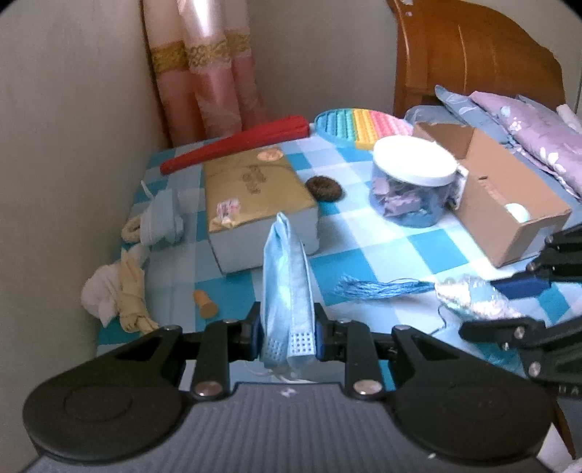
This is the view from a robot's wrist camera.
pixel column 69, row 219 to pixel column 361, row 62 dist (centimetres) ... 126.4
nearer the camera, pixel column 279, row 40 or pixel column 69, row 219 ... pixel column 69, row 219
deeper of pixel column 219, row 139 and pixel column 250, row 233 ... pixel column 219, row 139
distance camera to pixel column 180, row 290 (centimetres) ... 24.3
distance camera to pixel column 361, row 62 (centimetres) ... 100.5
